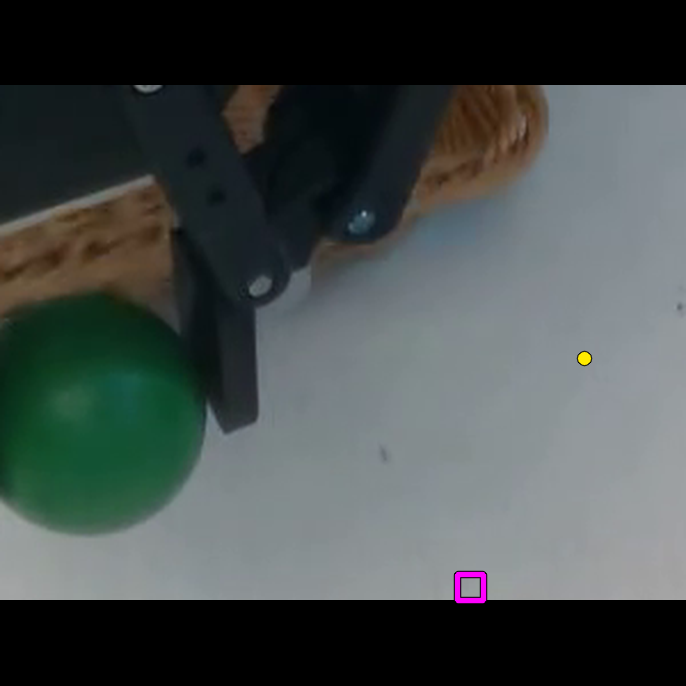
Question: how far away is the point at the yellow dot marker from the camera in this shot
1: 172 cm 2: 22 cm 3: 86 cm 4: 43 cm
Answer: 4

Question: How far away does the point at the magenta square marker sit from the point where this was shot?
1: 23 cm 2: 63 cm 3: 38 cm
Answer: 3

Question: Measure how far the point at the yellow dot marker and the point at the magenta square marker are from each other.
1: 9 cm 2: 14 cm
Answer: 1

